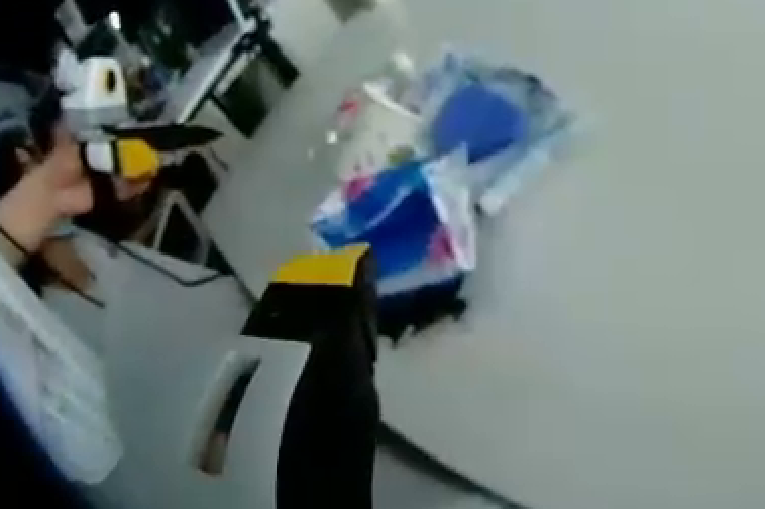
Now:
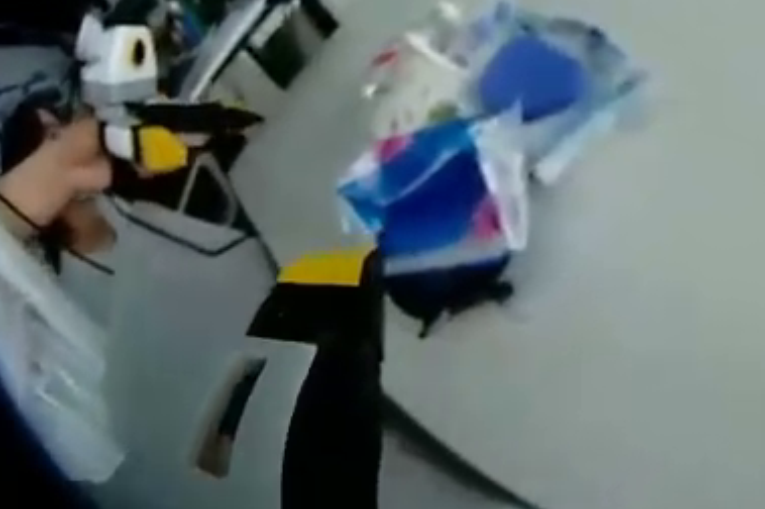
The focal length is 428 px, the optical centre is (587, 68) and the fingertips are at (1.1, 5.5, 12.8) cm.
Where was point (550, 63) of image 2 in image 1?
[493, 108]
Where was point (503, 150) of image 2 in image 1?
[452, 186]
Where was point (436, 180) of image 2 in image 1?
[396, 215]
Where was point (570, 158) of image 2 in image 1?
[510, 191]
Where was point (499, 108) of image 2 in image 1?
[448, 149]
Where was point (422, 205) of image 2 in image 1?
[385, 236]
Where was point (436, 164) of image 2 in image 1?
[395, 200]
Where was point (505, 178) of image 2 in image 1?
[455, 210]
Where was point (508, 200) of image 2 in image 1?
[458, 229]
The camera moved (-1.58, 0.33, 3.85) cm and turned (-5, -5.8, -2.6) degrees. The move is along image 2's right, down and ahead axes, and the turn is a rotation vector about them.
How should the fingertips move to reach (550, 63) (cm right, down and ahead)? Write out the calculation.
Match in image 1: (493, 108)
Lens distortion: too large to triangulate
Depth ≈ 34.0 cm
Right of the camera = (x - centre x) * depth / focal length = (550 - 587) * 34.0 / 428 = -2.9 cm
Down from the camera = (y - centre y) * depth / focal length = (63 - 68) * 34.0 / 428 = -0.4 cm
Offset = (right, down, depth) - fingertips = (-2.9, -0.4, 34.0) - (1.1, 5.5, 12.8) = (-4.0, -5.9, 21.2) cm
Is that point where the fingertips would close? no
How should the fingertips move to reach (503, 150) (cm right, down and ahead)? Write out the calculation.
Match in image 1: (452, 186)
Lens distortion: too large to triangulate
Depth ≈ 22.8 cm
Right of the camera ≈ -4.6 cm
Down from the camera ≈ 4.5 cm
Offset = (right, down, depth) - fingertips = (-4.6, 4.5, 22.8) - (1.1, 5.5, 12.8) = (-5.7, -1.0, 10.0) cm
Is that point where the fingertips would close? no
